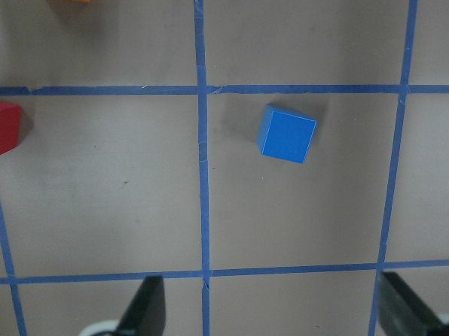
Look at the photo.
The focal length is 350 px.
the blue block at (287, 131) lateral displacement from the fingertips = 1.3 inches to the right.
the red block at (10, 112) alignment move from the gripper's centerline = 10.1 inches to the left, 3.1 inches up.
Camera frame vertical offset sign from the tool axis for the blue block at (287, 131) = Up.
tool tip to the red block at (10, 112) along axis = 8.5 inches.
the blue block at (287, 131) distance along gripper axis = 8.4 inches.
